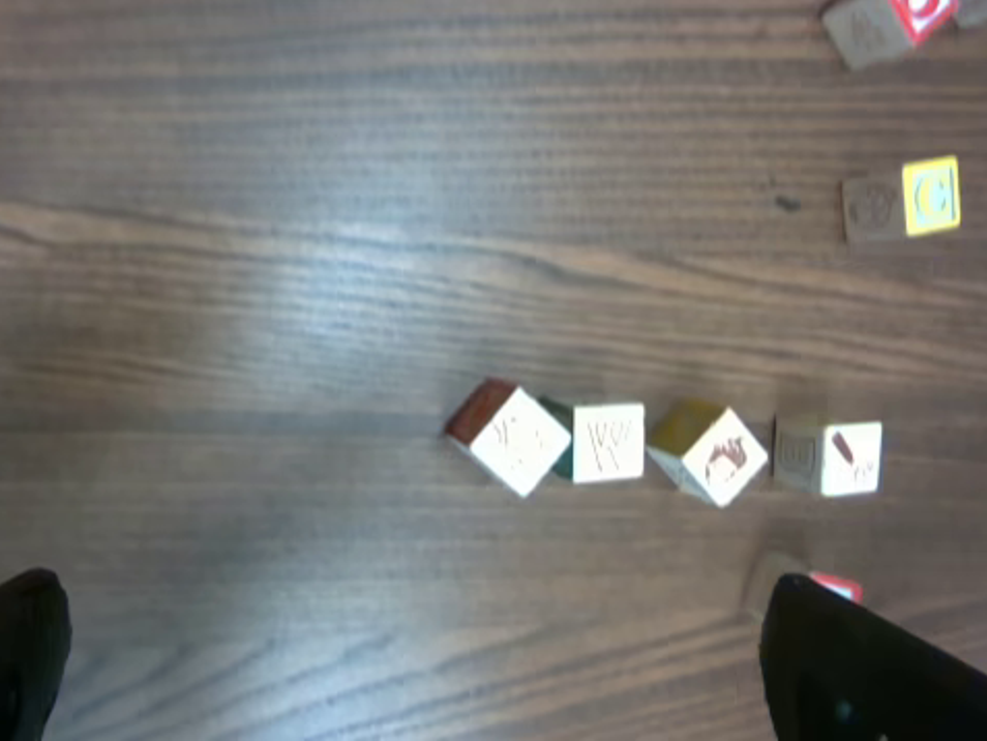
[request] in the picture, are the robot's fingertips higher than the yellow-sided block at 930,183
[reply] no
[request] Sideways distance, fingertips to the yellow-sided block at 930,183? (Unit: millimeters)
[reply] 223 millimeters right
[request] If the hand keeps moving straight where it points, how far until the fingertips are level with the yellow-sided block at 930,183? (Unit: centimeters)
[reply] roughly 21.9 centimeters
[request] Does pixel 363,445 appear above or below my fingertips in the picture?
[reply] above
